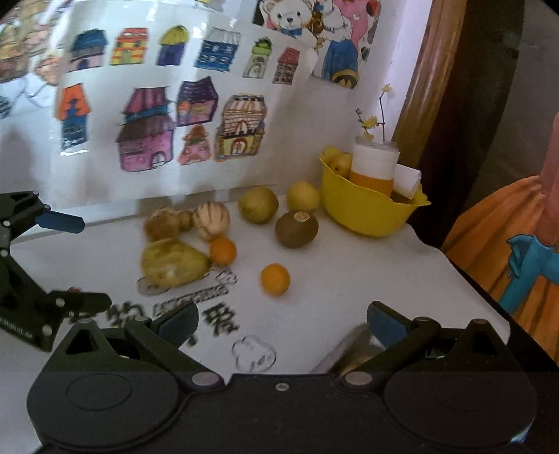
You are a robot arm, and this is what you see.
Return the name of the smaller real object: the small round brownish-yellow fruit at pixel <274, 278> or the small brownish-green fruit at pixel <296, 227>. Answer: small round brownish-yellow fruit
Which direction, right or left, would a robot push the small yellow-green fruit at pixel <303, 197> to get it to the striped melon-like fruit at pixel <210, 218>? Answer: left
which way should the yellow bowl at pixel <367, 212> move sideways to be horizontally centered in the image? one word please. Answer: left
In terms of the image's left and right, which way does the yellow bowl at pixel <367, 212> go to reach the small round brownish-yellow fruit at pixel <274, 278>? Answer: left
